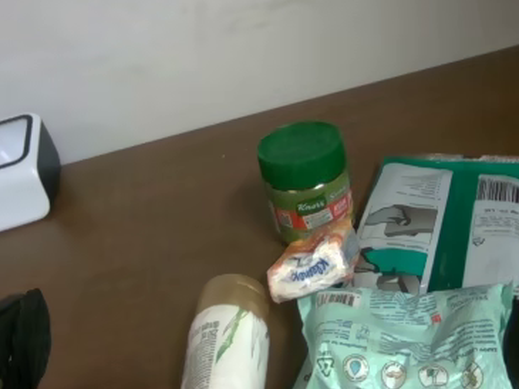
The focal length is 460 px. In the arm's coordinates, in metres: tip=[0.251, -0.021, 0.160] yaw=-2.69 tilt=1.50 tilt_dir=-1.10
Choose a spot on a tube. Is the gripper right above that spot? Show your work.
Tube: pixel (228, 341)
Spot straight below the gripper: below the image
Error right in the image ~ -0.052 m
Error up in the image ~ 0.104 m
Image right, in the arm's axes = (cos(yaw), sin(yaw)) = (cos(-2.69), sin(-2.69)) = (-0.900, -0.436)
Image up, in the arm's axes = (-sin(yaw), cos(yaw)) = (0.436, -0.900)
Move = error right * image right + error up * image up = -0.052 * (-0.900, -0.436) + 0.104 * (0.436, -0.900) = (0.092, -0.071) m
Target = tip + move = (0.251, -0.021) + (0.092, -0.071) = (0.343, -0.092) m
Length of the move = sqrt(0.092**2 + (-0.071)**2) = 0.116 m
Lined up (within 0.02 m)? 0.116 >= 0.02, so no
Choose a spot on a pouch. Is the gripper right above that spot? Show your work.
Pouch: pixel (413, 348)
Spot straight below the gripper: below the image
Error right in the image ~ 0.043 m
Error up in the image ~ 0.090 m
Image right, in the arm's axes = (cos(yaw), sin(yaw)) = (cos(-2.69), sin(-2.69)) = (-0.900, -0.436)
Image up, in the arm's axes = (-sin(yaw), cos(yaw)) = (0.436, -0.900)
Move = error right * image right + error up * image up = 0.043 * (-0.900, -0.436) + 0.090 * (0.436, -0.900) = (0.001, -0.100) m
Target = tip + move = (0.251, -0.021) + (0.001, -0.100) = (0.252, -0.121) m
Length of the move = sqrt(0.001**2 + (-0.100)**2) = 0.100 m
Lined up (within 0.02 m)? 0.100 >= 0.02, so no
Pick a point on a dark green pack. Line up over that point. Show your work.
Dark green pack: pixel (504, 189)
Spot straight below the gripper: below the image
Error right in the image ~ 0.150 m
Error up in the image ~ 0.236 m
Image right, in the arm's axes = (cos(yaw), sin(yaw)) = (cos(-2.69), sin(-2.69)) = (-0.900, -0.436)
Image up, in the arm's axes = (-sin(yaw), cos(yaw)) = (0.436, -0.900)
Move = error right * image right + error up * image up = 0.150 * (-0.900, -0.436) + 0.236 * (0.436, -0.900) = (-0.032, -0.278) m
Target = tip + move = (0.251, -0.021) + (-0.032, -0.278) = (0.219, -0.299) m
Length of the move = sqrt((-0.032)**2 + (-0.278)**2) = 0.280 m
Lined up before moving (within 0.02 m)? 0.280 >= 0.02, so no
